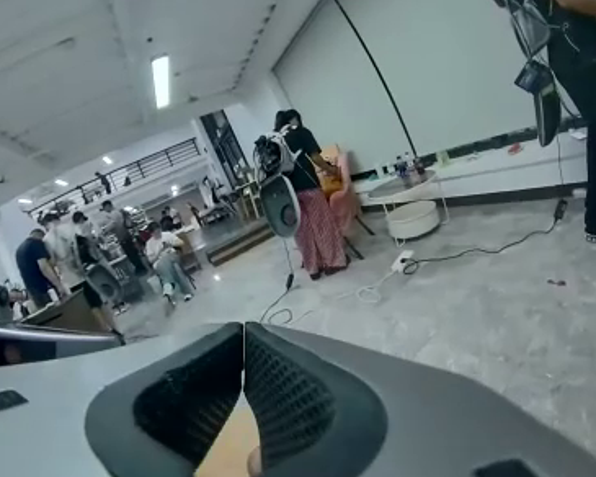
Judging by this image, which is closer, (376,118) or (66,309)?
(66,309)

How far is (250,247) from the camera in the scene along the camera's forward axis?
14.847ft

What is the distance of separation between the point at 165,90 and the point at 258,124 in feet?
6.48

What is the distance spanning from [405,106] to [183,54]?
2.92 m

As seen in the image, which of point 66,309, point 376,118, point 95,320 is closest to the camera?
point 66,309

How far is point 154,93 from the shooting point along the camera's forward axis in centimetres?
262.6

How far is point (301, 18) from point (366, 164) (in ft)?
7.12

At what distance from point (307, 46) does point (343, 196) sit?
7.986ft

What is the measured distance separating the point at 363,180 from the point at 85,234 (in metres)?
3.73

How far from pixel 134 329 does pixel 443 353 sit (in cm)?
309.4

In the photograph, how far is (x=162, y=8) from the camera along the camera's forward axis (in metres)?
1.59

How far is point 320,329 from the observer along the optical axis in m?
1.58

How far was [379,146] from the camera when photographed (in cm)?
303.8

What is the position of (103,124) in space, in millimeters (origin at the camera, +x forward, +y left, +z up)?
(3039, 3221, 1866)

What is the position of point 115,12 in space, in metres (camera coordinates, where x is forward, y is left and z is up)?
(1.218, 1.511, 1.965)

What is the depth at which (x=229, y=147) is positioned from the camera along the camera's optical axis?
427.1 centimetres

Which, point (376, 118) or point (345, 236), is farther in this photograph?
point (376, 118)

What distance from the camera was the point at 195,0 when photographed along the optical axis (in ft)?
5.66

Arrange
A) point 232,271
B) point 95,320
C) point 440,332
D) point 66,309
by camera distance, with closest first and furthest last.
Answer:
point 440,332 → point 66,309 → point 95,320 → point 232,271

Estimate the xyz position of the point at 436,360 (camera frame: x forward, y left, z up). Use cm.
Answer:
(101.1, -61.2, -53.1)

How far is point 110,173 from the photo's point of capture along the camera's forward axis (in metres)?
3.81

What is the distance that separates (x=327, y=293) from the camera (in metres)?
1.99

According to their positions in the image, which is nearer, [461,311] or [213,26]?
[461,311]
